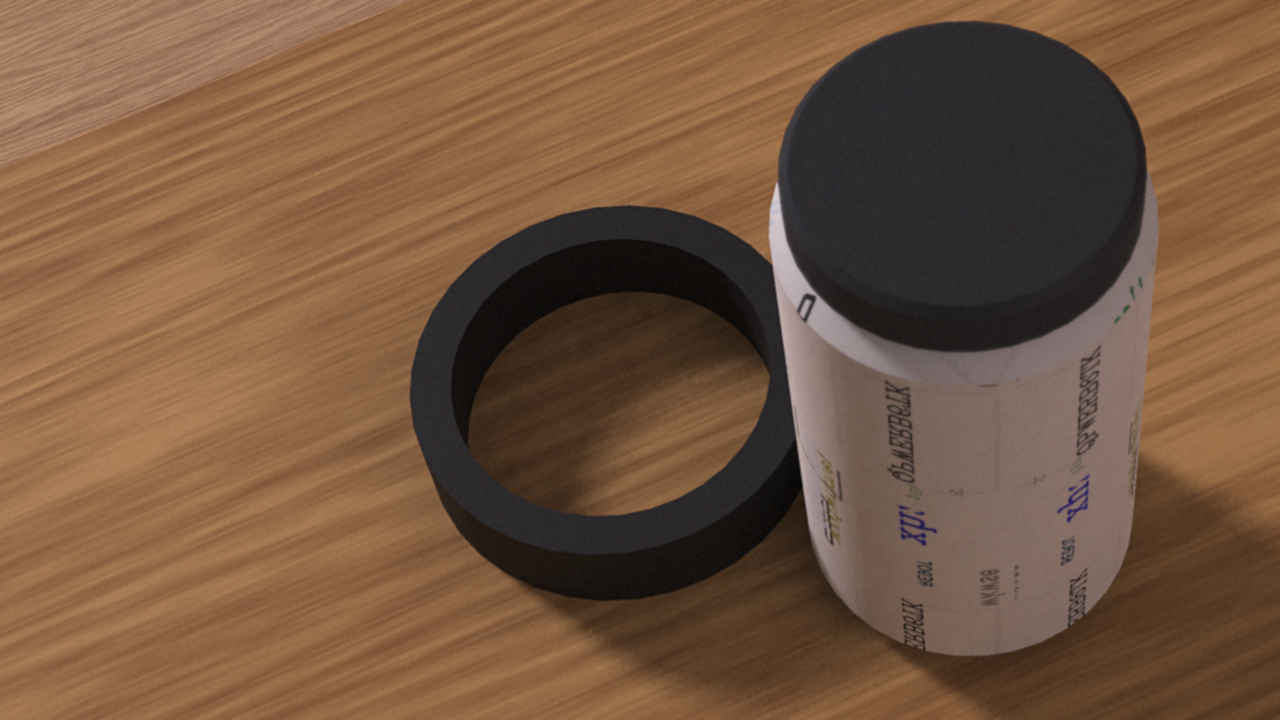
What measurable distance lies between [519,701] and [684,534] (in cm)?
5.5

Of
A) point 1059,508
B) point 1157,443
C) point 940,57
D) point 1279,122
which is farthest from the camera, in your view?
point 1279,122

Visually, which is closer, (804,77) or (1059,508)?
(1059,508)

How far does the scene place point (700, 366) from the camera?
25.23 inches

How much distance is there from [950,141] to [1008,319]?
39mm

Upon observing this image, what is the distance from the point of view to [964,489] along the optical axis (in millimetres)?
519

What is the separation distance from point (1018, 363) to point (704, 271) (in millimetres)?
161

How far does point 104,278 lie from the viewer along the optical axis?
0.676 metres

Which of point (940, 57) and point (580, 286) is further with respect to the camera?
point (580, 286)

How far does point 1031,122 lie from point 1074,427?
2.44 inches

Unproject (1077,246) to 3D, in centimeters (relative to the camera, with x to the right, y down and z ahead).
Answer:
(7.9, -2.1, 47.4)

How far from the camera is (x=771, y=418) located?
603 mm

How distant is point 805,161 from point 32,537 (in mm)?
246

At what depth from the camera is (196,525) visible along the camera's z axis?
2.082 ft

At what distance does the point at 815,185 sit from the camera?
48.8 centimetres

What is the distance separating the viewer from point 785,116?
0.677m

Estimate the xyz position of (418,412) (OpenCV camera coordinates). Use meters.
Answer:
(-0.052, 0.012, 0.615)

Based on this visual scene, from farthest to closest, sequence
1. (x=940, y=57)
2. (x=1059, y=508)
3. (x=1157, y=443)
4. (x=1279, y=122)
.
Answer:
(x=1279, y=122), (x=1157, y=443), (x=1059, y=508), (x=940, y=57)

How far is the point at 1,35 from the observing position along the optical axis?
1949 millimetres

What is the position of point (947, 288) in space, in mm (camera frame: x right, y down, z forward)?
(56, -13, 472)

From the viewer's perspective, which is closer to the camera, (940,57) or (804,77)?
(940,57)

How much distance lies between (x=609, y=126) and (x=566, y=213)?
50mm

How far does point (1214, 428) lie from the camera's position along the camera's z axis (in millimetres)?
615
